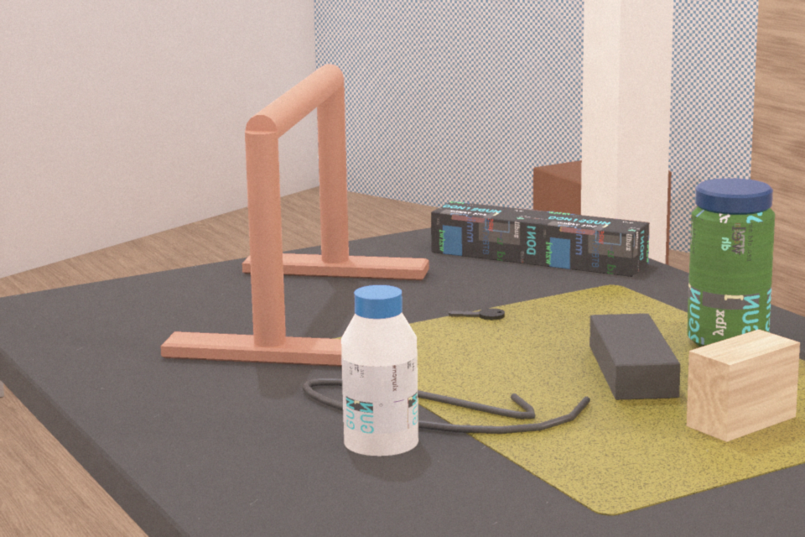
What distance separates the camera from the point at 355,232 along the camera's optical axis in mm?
5063

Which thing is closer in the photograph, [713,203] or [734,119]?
[713,203]

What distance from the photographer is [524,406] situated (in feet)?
3.606

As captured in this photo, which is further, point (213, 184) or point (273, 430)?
point (213, 184)

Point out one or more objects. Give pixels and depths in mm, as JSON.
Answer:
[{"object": "block", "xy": [634, 357], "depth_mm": 1124}]

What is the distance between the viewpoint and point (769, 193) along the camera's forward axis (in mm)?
1179

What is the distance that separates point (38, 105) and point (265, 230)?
3.622 m

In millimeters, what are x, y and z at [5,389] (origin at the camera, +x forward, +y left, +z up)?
(3772, 920, -281)

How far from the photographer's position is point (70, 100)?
4.734m

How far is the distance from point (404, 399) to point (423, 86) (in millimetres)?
4287

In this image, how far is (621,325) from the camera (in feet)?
3.901

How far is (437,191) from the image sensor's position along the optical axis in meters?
5.330

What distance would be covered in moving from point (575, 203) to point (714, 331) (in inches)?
120.09

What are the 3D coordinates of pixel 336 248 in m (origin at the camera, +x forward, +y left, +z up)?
(1.404, 0.057, 0.017)

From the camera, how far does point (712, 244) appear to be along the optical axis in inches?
46.56

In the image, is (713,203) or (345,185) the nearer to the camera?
(713,203)

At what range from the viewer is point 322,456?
40.75 inches

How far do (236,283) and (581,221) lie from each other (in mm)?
306
